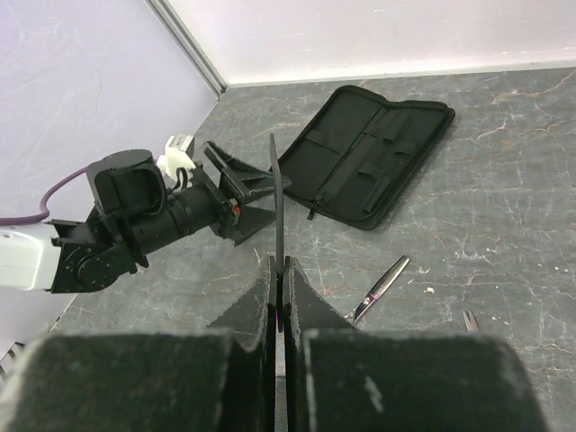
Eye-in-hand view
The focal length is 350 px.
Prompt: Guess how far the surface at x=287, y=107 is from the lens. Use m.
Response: Approximately 0.698 meters.

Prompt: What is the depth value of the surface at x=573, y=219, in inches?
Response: That's 13.9 inches.

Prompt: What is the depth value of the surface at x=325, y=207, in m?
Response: Around 0.499 meters.

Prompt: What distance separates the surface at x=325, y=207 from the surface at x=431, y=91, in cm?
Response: 25.3 centimeters or so.

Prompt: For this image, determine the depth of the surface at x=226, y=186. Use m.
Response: The camera is 0.444 meters from the surface at x=226, y=186.

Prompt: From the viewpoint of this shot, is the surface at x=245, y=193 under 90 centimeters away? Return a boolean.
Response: True

